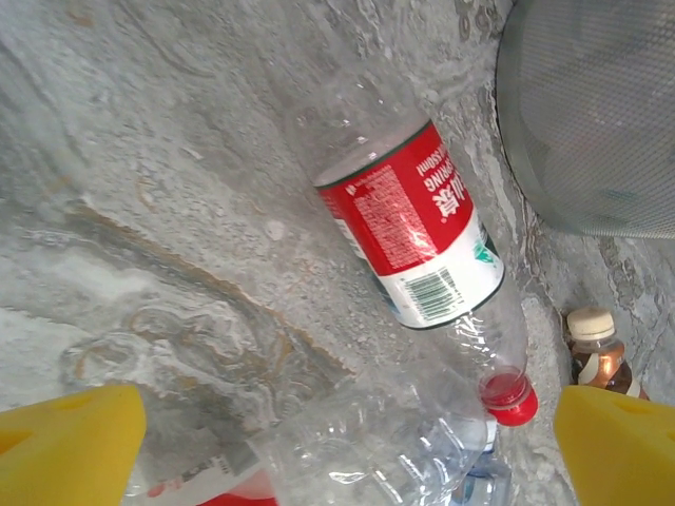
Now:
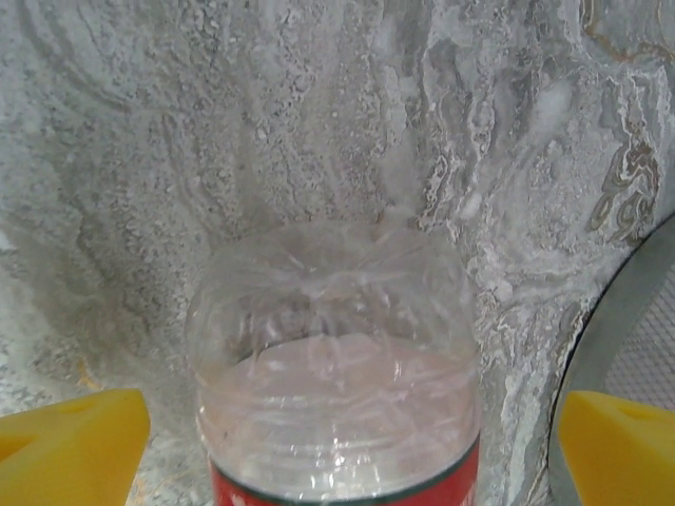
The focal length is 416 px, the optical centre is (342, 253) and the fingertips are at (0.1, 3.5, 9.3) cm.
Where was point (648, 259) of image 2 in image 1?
[509, 41]
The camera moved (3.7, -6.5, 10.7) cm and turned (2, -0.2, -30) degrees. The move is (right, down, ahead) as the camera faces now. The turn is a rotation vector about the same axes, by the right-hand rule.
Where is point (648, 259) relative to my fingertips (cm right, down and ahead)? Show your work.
Same point in image 1: (509, 41)
Lens distortion: small
Corrected for the turn = (509, 41) rotated by (-2, 0.2, 30) degrees = (588, 168)
Parallax in y = 168 − 259 = -91 px
Pixels from centre = 168 − 253 = -85 px
Depth = (focal length × move down − pixels from centre × move ahead) / parallax = (416 × (-6.5) − (-85) × 10.7) / (-91) = (-2704 − (-909.5)) / (-91) = -1794.5 / (-91) = 19.7 cm
Right of the camera ≈ 14.7 cm
Down from the camera ≈ 0.3 cm
Offset = (right, down, depth) − fingertips = (14.7, 0.3, 19.7) − (0.1, 3.5, 9.3) = (14.6, -3.2, 10.4) cm
Between the fingers? no
